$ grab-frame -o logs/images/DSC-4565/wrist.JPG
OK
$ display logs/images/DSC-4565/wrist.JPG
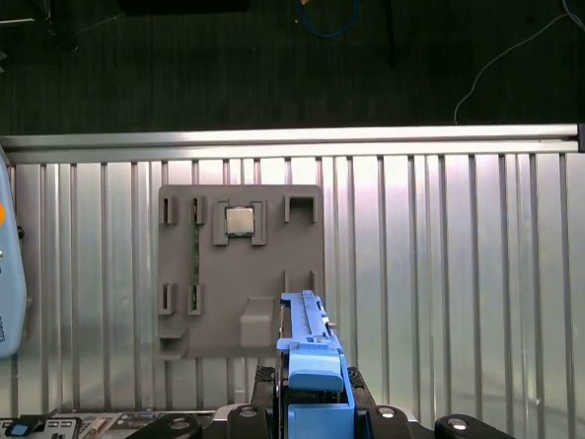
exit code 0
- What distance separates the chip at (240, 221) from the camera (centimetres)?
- Approximately 47.8 cm
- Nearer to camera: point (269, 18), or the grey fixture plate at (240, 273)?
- The grey fixture plate at (240, 273)
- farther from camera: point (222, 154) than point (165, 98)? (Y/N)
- N
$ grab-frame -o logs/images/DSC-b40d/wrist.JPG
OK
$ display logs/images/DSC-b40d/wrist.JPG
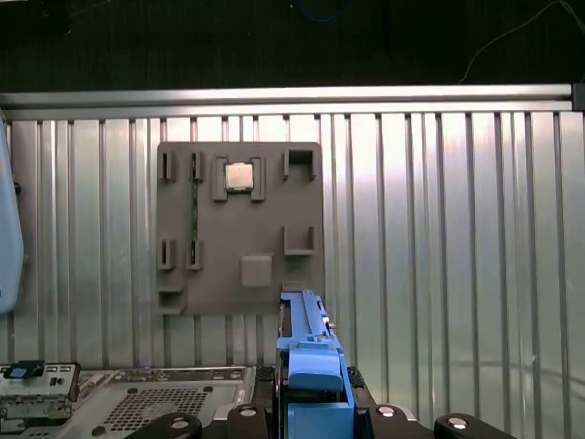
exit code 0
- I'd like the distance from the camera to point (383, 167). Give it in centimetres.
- Approximately 50.7 cm
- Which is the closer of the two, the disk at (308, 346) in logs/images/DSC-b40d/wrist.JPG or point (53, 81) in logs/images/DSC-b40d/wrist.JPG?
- The disk at (308, 346) in logs/images/DSC-b40d/wrist.JPG
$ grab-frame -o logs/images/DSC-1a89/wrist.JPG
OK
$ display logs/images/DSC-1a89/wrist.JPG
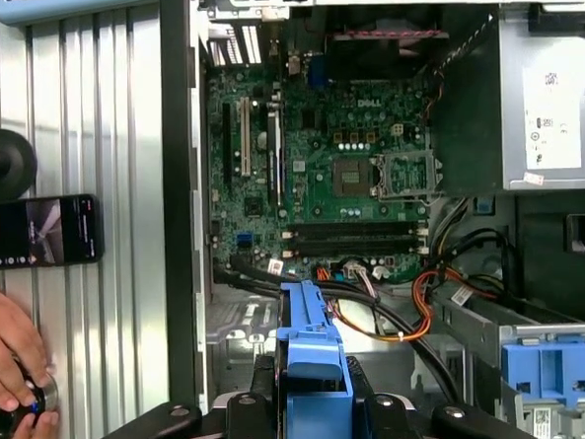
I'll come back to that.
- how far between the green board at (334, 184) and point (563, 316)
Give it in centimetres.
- Approximately 24.6 cm
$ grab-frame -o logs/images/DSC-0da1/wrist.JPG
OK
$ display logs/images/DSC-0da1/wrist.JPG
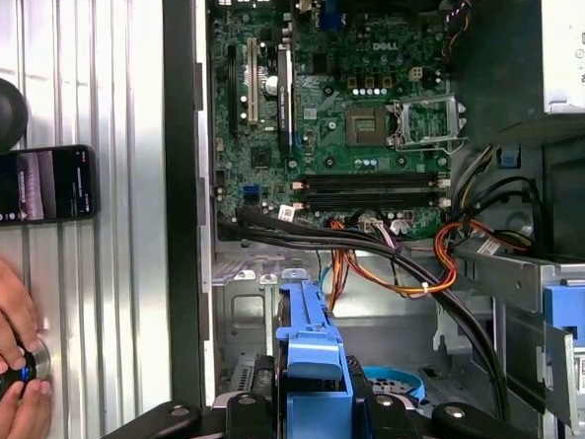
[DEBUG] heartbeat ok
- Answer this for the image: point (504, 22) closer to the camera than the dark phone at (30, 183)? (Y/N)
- Y
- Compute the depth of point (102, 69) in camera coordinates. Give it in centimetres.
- Approximately 41.9 cm
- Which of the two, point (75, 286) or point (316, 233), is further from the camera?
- Point (75, 286)
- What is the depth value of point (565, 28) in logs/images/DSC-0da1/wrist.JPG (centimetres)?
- Approximately 27.0 cm
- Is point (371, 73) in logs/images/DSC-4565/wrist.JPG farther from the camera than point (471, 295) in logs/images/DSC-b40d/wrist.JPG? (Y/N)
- Y
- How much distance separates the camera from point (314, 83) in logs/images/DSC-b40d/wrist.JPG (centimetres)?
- Approximately 131.7 cm
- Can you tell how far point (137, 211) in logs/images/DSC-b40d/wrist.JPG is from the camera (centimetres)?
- Approximately 49.1 cm
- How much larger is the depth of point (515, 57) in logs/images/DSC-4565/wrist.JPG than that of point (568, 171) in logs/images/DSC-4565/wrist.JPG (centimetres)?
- Approximately 83.4 cm
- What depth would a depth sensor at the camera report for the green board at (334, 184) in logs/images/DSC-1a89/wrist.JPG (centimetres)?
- Approximately 43.8 cm
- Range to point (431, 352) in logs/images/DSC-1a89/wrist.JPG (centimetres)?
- Approximately 35.3 cm
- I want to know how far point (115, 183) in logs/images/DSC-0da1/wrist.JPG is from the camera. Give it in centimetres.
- Approximately 42.0 cm
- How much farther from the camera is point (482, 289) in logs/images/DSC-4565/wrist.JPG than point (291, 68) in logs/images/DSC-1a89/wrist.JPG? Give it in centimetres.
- 9.1 cm
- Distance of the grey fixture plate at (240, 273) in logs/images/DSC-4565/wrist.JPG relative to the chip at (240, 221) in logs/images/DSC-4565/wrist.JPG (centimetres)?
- Approximately 6.6 cm
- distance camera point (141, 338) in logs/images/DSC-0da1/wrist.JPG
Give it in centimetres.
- Approximately 42.3 cm
